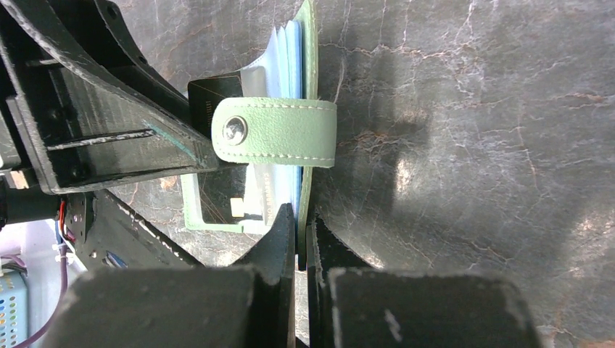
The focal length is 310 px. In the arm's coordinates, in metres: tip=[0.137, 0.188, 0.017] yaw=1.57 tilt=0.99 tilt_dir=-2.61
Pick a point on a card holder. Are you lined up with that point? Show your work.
Card holder: pixel (290, 133)
Going straight down, the gripper lands at: (324, 204)
Error right in the picture ≈ 0.024 m (measured in the arm's xy plane; from this camera angle, the point appears left of the landing spot)
Error up in the picture ≈ 0.034 m
Picture right, in the arm's axes = (cos(yaw), sin(yaw)) = (cos(1.57), sin(1.57)) = (0.001, 1.000)
Picture up, in the arm's axes = (-sin(yaw), cos(yaw)) = (-1.000, 0.001)
Move = error right · picture right + error up · picture up = 0.024 · (0.001, 1.000) + 0.034 · (-1.000, 0.001) = (-0.034, 0.024) m
Goal = tip + move = (0.137, 0.188) + (-0.034, 0.024) = (0.103, 0.212) m
Length of the move = √((-0.034)² + 0.024²) = 0.042 m
Lined up (within 0.02 m)? 0.042 ≥ 0.02, so no
